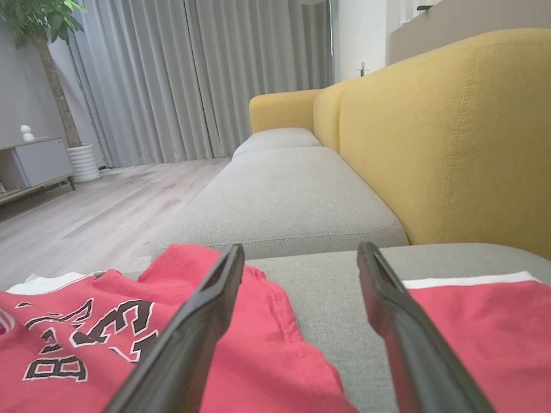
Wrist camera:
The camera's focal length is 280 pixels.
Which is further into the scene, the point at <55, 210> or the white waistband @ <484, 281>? The point at <55, 210>
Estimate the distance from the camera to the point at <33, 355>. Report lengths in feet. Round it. 1 foot
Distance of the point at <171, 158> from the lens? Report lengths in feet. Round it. 12 feet
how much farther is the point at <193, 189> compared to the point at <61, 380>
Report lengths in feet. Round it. 7 feet
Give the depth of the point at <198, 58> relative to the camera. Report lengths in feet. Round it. 11 feet
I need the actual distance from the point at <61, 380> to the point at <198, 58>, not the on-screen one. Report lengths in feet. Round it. 12 feet
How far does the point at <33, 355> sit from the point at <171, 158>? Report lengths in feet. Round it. 12 feet
